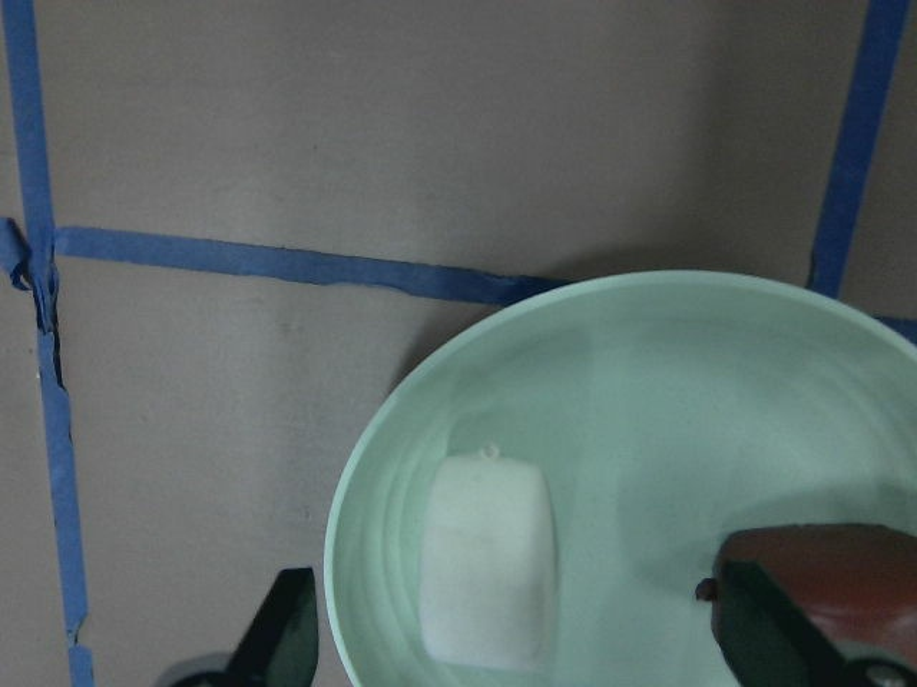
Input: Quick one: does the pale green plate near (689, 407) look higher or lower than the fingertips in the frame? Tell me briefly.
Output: In the frame, the pale green plate near (689, 407) appears higher than the fingertips.
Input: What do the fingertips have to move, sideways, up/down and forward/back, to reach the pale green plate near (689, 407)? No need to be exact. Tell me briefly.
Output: 2in right, 1in up and 2in forward, relative to the hand.
